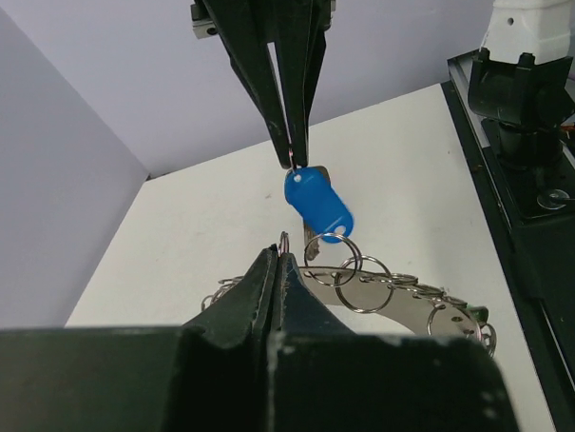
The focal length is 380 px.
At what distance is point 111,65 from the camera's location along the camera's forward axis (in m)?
0.771

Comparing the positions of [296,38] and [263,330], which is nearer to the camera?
[263,330]

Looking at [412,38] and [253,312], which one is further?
[412,38]

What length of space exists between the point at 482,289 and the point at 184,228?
51.1cm

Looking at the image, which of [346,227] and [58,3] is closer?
[346,227]

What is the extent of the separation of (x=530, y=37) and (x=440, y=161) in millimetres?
215

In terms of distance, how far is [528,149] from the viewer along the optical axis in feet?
1.396

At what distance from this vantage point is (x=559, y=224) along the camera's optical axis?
0.393m

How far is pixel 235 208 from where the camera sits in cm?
67.6

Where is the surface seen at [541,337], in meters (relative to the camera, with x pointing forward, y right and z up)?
(0.337, 0.233, -0.111)

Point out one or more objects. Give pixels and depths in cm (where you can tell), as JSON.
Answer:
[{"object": "blue key", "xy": [318, 200], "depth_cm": 19.4}, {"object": "keyring", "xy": [388, 294]}]

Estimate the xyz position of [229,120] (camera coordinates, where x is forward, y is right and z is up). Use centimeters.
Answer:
(83.3, -12.9, 21.2)

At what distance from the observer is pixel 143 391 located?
0.031 m

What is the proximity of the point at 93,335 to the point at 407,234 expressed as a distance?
47.1 cm

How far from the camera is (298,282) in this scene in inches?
4.24

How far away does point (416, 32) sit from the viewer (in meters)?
0.653

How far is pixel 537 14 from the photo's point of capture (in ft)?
1.074

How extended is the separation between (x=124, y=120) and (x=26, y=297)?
0.437 m
